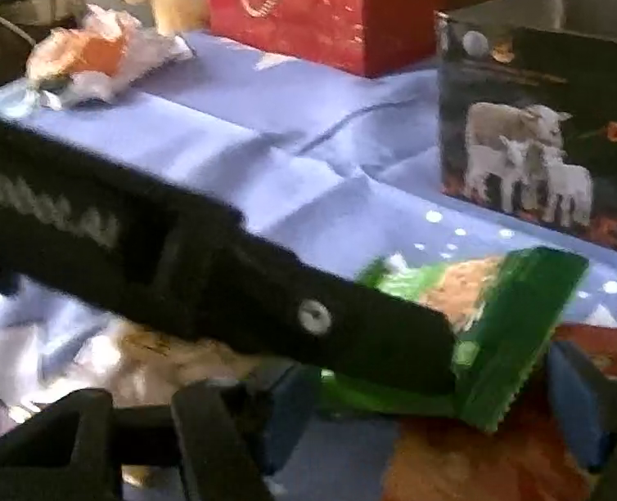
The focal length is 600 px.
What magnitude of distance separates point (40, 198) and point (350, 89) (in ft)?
1.122

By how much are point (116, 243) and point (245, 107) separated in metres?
0.331

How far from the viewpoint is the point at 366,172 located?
0.293 meters

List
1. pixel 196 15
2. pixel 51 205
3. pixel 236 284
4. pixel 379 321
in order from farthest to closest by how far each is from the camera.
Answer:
pixel 196 15, pixel 379 321, pixel 236 284, pixel 51 205

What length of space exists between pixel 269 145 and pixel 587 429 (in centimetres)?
27.3

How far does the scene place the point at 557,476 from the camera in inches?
5.23

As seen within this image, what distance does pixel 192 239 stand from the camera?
0.081m

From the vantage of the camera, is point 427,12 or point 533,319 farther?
point 427,12

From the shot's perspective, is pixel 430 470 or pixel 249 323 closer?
pixel 249 323

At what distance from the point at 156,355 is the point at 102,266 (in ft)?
0.339

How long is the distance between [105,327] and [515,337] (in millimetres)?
152

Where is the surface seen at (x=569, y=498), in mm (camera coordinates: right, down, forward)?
(59, 61, 128)

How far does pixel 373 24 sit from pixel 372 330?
1.167ft

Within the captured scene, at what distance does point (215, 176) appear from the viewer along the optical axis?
0.312 meters

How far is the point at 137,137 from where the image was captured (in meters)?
0.383

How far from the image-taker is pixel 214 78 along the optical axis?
45.2 centimetres

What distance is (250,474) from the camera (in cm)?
7.2

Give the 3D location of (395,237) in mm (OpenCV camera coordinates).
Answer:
(35, -5, 247)

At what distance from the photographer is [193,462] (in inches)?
2.94

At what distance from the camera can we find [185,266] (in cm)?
8.1

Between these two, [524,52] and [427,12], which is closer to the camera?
[524,52]

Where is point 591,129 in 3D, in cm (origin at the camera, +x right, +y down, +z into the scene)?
(10.2, -4.4, 20.3)

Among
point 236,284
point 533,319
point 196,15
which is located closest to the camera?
point 236,284
